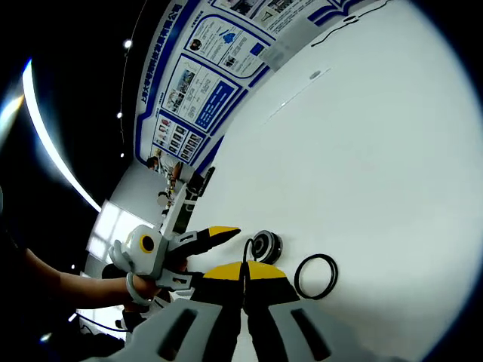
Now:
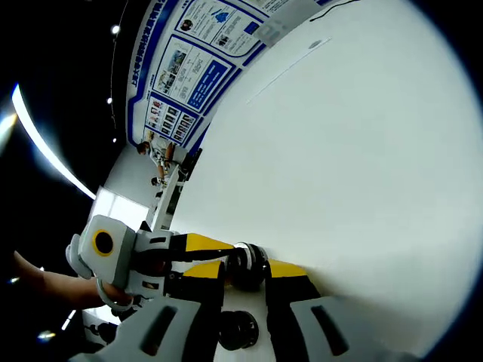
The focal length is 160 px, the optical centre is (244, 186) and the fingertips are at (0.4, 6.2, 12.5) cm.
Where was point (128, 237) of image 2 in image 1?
[163, 240]
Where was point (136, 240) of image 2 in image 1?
[169, 243]
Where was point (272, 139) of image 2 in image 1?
[280, 159]
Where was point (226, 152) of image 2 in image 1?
[240, 170]
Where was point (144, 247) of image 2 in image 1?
[176, 246]
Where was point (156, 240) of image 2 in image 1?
[185, 238]
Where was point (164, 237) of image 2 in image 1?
[192, 235]
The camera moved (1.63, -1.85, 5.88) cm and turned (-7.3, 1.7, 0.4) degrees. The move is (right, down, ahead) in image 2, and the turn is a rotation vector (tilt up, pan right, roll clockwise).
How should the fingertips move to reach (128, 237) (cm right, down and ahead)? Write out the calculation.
In image 1: (163, 240)
Lens distortion: too large to triangulate
Estimated depth ≈ 13.7 cm
Right of the camera ≈ -12.9 cm
Down from the camera ≈ 5.7 cm
From the fingertips = (right, down, depth) − fingertips = (-12.9, 5.7, 13.7) − (0.4, 6.2, 12.5) = (-13.3, -0.5, 1.2) cm
Between the fingers? no
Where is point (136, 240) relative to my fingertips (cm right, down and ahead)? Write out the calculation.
In image 1: (169, 243)
Lens distortion: too large to triangulate
Estimated depth ≈ 14.9 cm
Right of the camera ≈ -12.7 cm
Down from the camera ≈ 6.5 cm
From the fingertips = (right, down, depth) − fingertips = (-12.7, 6.5, 14.9) − (0.4, 6.2, 12.5) = (-13.1, 0.3, 2.4) cm
Between the fingers? no
